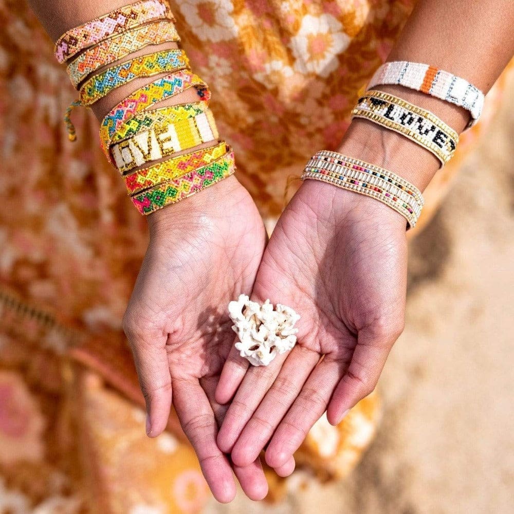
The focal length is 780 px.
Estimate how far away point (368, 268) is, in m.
0.381
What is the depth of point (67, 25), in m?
0.388
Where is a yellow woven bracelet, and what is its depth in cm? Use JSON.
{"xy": [164, 141], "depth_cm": 38.8}
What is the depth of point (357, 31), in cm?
39.3
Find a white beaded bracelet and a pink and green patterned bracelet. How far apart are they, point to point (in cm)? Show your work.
White beaded bracelet: pixel (431, 84), depth: about 38.3 cm
Pink and green patterned bracelet: pixel (184, 185), depth: about 39.3 cm
Gap across the image: about 13.1 cm
Depth gap = 39.3 - 38.3 = 1.0 cm
Straight-line distance = sqrt(gap across the image^2 + depth gap^2) = sqrt(13.1^2 + 1.0^2) = 13.1 cm
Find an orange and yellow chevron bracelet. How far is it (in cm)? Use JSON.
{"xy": [121, 48], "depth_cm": 38.4}
